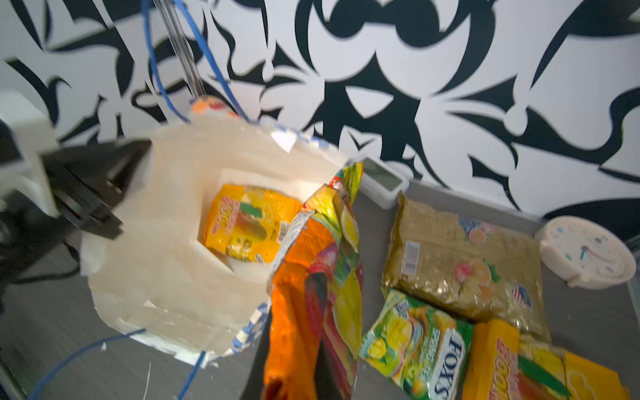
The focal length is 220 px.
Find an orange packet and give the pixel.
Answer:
(291, 300)

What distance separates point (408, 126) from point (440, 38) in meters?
0.168

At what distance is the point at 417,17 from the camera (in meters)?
0.402

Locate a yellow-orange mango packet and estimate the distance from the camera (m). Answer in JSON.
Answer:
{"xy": [249, 225], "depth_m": 0.456}

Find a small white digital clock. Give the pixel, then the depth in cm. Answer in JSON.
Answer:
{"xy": [384, 180], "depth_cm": 51.8}

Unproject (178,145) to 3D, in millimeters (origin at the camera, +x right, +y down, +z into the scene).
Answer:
(-182, -76, 318)

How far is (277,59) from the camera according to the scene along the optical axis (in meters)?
0.588

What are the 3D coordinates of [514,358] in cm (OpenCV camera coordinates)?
(28.7, 20.1, 30.6)

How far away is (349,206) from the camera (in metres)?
0.122

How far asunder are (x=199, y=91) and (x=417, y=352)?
914mm

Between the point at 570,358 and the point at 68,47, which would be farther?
the point at 68,47

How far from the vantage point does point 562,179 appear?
0.450 meters

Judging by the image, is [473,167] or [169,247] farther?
[473,167]

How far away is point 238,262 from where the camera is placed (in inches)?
17.43

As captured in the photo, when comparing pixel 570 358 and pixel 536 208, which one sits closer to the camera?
pixel 570 358

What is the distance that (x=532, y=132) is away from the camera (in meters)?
0.427

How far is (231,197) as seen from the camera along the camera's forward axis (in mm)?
474

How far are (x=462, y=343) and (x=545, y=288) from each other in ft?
0.722

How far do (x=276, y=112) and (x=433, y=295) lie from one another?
61.3 centimetres

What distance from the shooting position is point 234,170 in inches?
17.88

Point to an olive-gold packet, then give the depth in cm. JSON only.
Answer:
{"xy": [461, 256], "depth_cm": 38.6}
